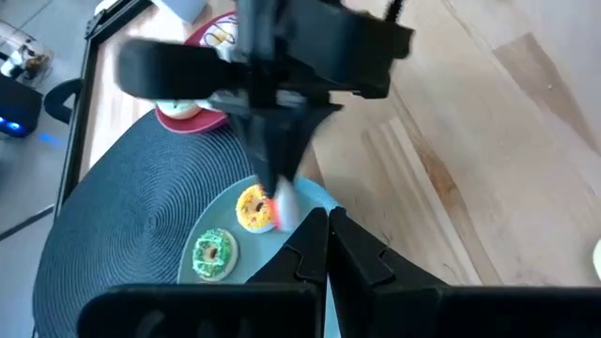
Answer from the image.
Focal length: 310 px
If the gripper's fingertips can travel only 8.4 centimeters, is the blue plate at (259, 245) out of reach?
(A) No
(B) Yes
Answer: B
If the gripper moves 20 centimeters forward, will its fingertips undershoot the green donut at (216, 247)?
(A) Yes
(B) No
Answer: B
Which lateral direction decreases the gripper's distance from the green donut at (216, 247)?
(A) left
(B) right
Answer: A
which way to slide the yellow donut at (254, 214) so it lines up with the gripper, left or right in the photo?
(A) left
(B) right
Answer: B
So the gripper's too far from the green donut at (216, 247) — which way should it move in the image, up or down?
(A) up
(B) down
Answer: B
